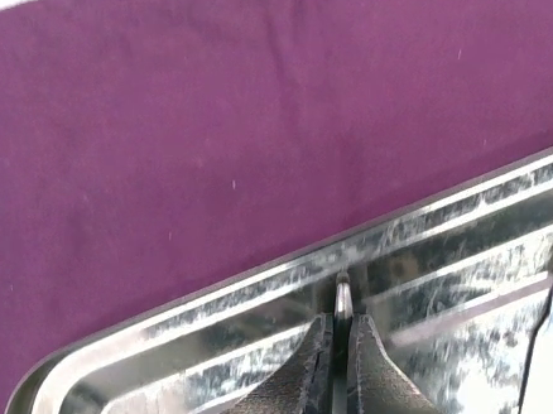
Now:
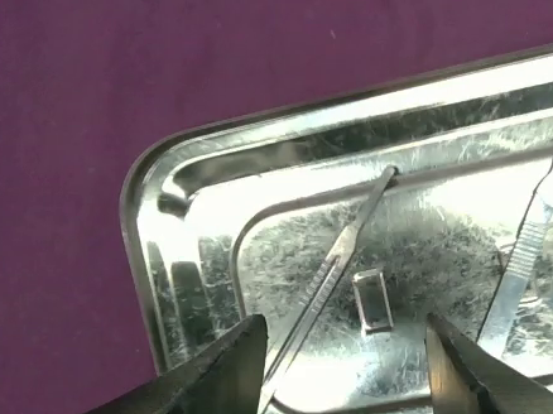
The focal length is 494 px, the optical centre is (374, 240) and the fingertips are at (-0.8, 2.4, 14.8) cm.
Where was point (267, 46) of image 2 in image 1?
[149, 212]
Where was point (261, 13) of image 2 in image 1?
[133, 170]
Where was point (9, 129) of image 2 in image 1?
out of view
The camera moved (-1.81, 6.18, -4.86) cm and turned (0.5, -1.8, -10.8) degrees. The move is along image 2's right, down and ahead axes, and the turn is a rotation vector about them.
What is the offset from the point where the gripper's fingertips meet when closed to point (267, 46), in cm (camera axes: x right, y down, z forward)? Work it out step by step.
Match in image 1: (149, 212)
Lens distortion: small
With the camera's turn undone = (149, 212) rotated by (-0.5, 1.8, 10.8) degrees = (176, 177)
Parallax in y = 177 − 46 = 131 px
Pixels from centre = 177 − 240 = -63 px
Depth = (focal length × move down − pixels from centre × move ahead) ÷ parallax = (494 × 6.18 − (-63) × (-4.86)) ÷ 131 = (3052.92 − 306.18) ÷ 131 = 2746.74 ÷ 131 = 21.0 cm
Right of the camera = (x − centre x) × depth ÷ focal length = (267 − 374) × 21.0 ÷ 494 = -4.5 cm
Down from the camera = (y − centre y) × depth ÷ focal length = (46 − 240) × 21.0 ÷ 494 = -8.2 cm
Offset = (right, down, depth) − fingertips = (-4.5, -8.2, 21.0) − (-0.8, 2.4, 14.8) = (-3.7, -10.6, 6.2) cm
Is that point where the fingertips would close? no
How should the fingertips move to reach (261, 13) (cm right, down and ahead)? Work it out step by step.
Match in image 1: (133, 170)
Lens distortion: small
With the camera's turn undone = (133, 170) rotated by (-0.5, 1.8, 10.8) degrees = (169, 134)
Parallax in y = 134 − 13 = 121 px
Pixels from centre = 134 − 240 = -106 px
Depth = (focal length × move down − pixels from centre × move ahead) ÷ parallax = (494 × 6.18 − (-106) × (-4.86)) ÷ 121 = (3052.92 − 515.16) ÷ 121 = 2537.76 ÷ 121 = 21.0 cm
Right of the camera = (x − centre x) × depth ÷ focal length = (261 − 374) × 21.0 ÷ 494 = -4.8 cm
Down from the camera = (y − centre y) × depth ÷ focal length = (13 − 240) × 21.0 ÷ 494 = -9.6 cm
Offset = (right, down, depth) − fingertips = (-4.8, -9.6, 21.0) − (-0.8, 2.4, 14.8) = (-4.0, -12.0, 6.2) cm
Is that point where the fingertips would close? no
